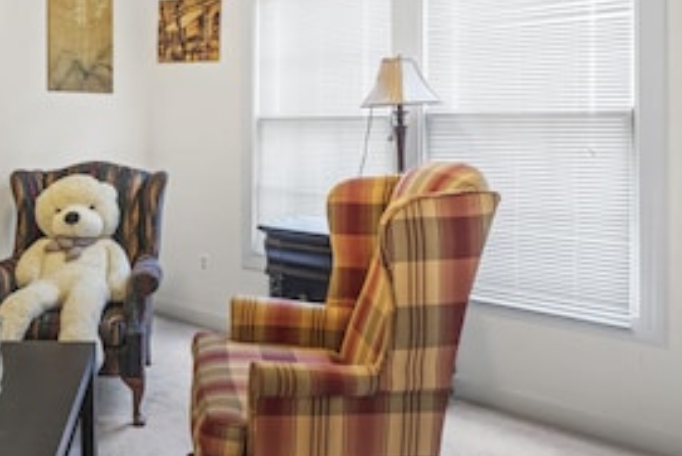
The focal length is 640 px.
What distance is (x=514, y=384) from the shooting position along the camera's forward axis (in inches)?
128

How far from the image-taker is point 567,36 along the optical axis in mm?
3007

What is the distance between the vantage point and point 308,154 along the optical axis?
370cm

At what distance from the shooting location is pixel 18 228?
3.00 m

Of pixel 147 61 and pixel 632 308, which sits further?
pixel 147 61

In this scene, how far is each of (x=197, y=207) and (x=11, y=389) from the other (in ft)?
7.62

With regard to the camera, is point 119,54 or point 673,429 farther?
point 119,54

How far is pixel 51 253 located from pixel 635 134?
2.53 meters

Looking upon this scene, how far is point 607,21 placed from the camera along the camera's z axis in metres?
2.94

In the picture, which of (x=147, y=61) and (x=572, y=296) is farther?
(x=147, y=61)

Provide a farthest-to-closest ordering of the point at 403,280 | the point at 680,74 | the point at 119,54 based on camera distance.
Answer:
the point at 119,54 → the point at 680,74 → the point at 403,280

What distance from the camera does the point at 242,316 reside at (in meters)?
2.23

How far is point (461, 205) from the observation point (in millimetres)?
1740

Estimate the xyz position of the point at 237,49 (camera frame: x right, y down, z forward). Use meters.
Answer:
(-0.63, -1.08, 3.75)

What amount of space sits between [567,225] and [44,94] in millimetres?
2713

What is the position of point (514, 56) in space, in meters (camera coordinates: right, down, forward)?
(0.72, -0.79, 3.11)

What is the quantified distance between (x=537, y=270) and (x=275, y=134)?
1503mm

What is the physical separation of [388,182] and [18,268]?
5.69ft

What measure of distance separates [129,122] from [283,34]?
1.18 m

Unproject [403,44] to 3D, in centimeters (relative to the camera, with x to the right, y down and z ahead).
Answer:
(27, -92, 329)

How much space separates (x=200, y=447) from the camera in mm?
1718

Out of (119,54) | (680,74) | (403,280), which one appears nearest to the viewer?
(403,280)

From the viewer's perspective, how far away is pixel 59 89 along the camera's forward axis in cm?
344
